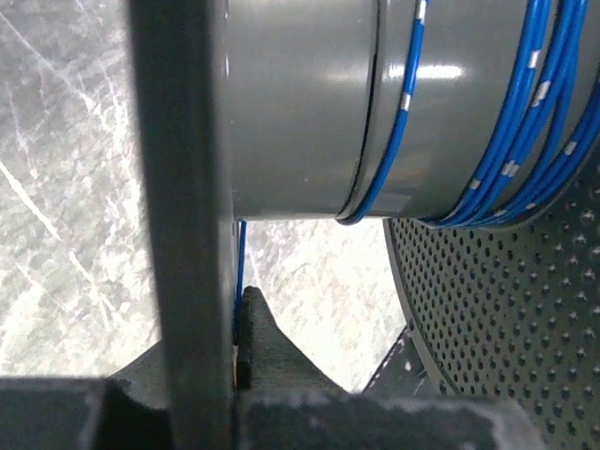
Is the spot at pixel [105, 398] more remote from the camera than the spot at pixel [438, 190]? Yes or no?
no
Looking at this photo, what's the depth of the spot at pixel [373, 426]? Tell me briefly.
1.3 inches or so.
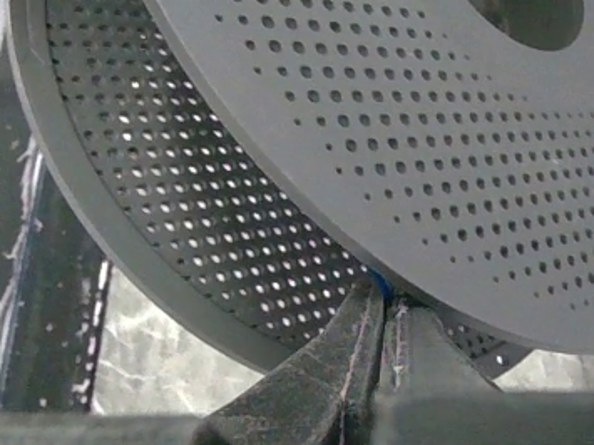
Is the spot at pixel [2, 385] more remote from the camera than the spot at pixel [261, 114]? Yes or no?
yes
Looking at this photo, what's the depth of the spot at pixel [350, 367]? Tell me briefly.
3.8 inches or so.
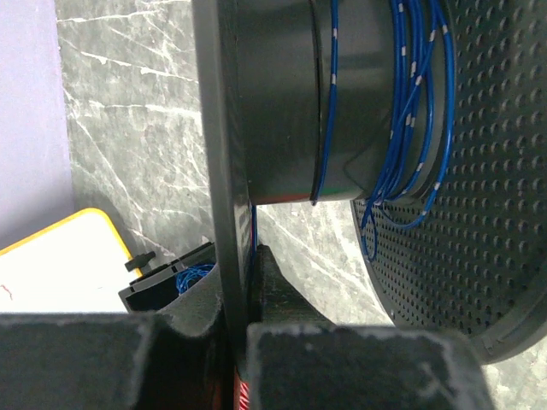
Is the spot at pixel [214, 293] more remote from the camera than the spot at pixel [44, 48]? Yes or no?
no
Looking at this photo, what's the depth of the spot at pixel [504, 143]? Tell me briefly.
3.6 inches or so.
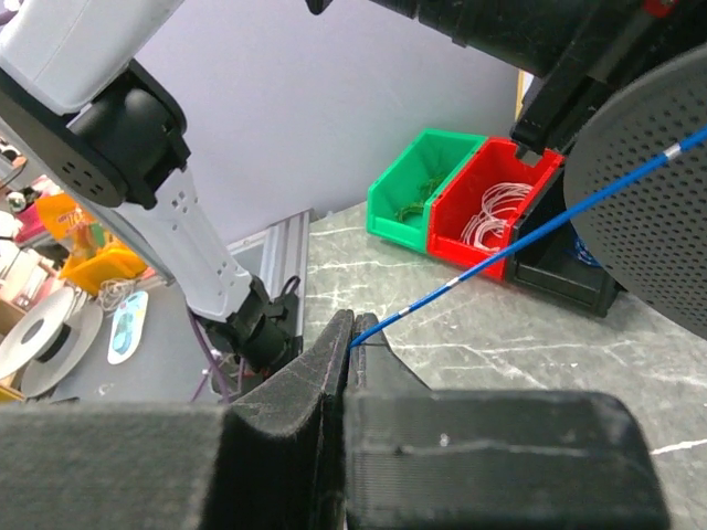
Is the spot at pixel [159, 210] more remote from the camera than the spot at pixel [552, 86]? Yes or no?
yes
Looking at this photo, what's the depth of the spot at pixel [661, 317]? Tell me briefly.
18.5 inches or so.
